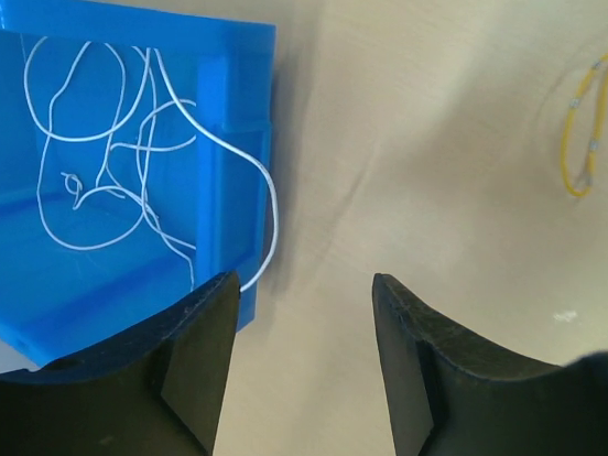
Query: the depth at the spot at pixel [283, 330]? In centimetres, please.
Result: Approximately 26.3cm.
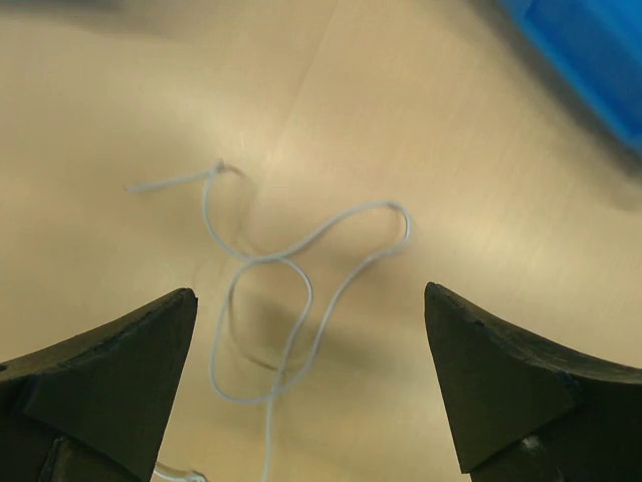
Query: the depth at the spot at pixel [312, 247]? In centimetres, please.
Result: Approximately 20.2cm.
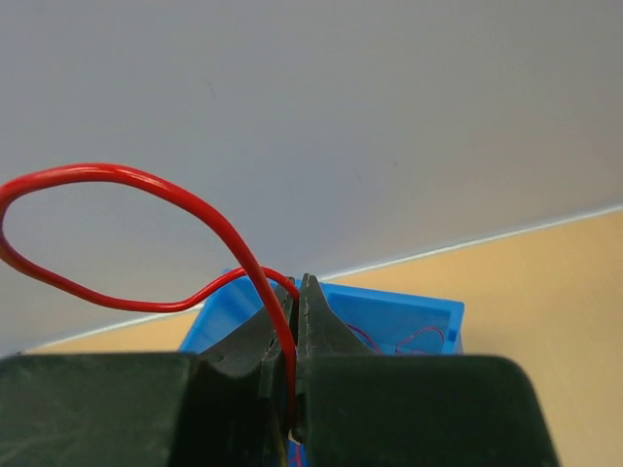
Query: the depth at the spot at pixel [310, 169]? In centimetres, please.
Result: Approximately 44.5cm.
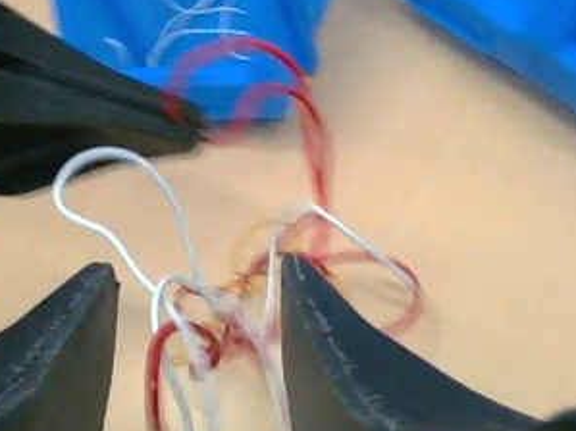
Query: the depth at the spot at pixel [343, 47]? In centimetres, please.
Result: Approximately 52.7cm.
